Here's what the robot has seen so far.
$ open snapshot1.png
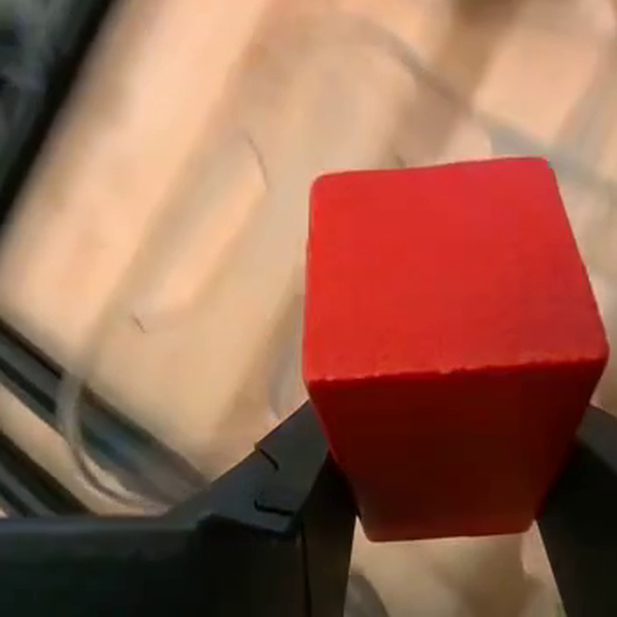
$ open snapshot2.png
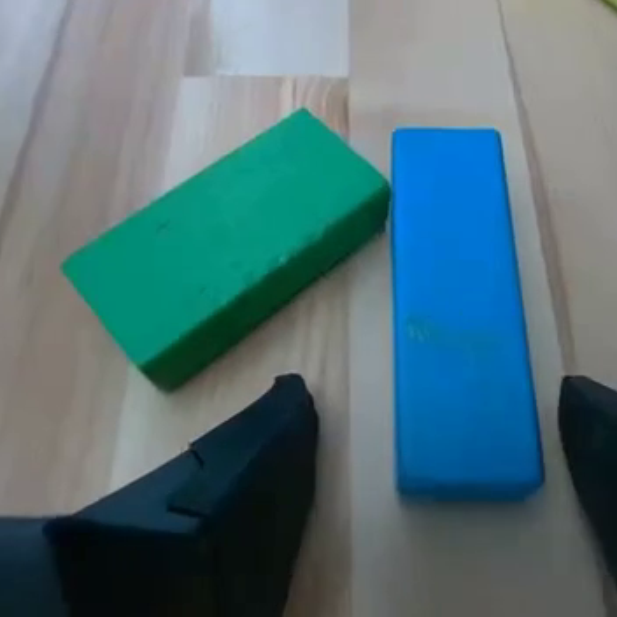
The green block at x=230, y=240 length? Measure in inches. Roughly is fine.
2
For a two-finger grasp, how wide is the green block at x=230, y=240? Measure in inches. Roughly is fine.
1
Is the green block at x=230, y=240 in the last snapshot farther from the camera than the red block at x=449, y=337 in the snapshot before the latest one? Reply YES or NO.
YES
